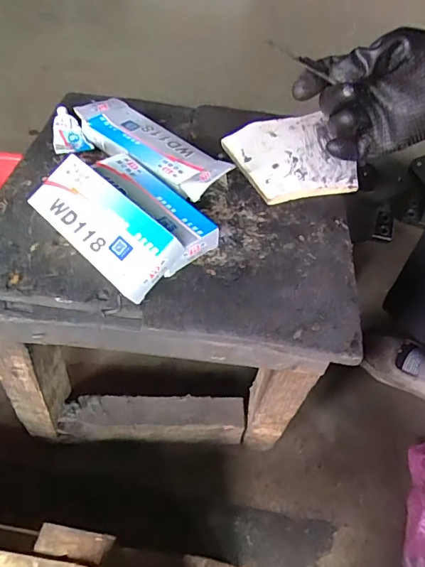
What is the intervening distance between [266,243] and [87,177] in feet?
0.60

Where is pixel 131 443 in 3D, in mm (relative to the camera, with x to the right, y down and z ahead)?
(-114, 223, 627)

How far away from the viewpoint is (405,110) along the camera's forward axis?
14.63 inches

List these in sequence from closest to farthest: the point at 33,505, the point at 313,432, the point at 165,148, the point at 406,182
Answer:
the point at 165,148 < the point at 33,505 < the point at 313,432 < the point at 406,182

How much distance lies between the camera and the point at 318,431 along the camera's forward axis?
67.3cm

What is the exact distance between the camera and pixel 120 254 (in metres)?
0.37

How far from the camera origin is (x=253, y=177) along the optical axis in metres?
0.49

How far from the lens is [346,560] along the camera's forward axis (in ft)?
1.86

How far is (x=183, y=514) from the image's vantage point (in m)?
0.57

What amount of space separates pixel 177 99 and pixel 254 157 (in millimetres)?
1726

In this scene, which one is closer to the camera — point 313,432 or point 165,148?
point 165,148

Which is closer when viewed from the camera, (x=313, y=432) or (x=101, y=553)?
(x=101, y=553)

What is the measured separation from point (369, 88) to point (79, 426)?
0.51 meters

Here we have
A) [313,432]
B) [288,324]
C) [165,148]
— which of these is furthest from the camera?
[313,432]

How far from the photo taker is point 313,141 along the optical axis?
1.799ft

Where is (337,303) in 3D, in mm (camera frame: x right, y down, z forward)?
(112, 18, 398)

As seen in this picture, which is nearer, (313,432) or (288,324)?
(288,324)

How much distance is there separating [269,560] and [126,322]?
38.1 centimetres

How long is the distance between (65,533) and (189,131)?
0.48 m

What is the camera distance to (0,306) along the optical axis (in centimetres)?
38.0

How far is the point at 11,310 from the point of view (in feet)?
1.25

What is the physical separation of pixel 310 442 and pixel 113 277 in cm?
44.2

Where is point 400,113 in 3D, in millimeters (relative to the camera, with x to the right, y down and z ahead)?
(157, -143, 375)
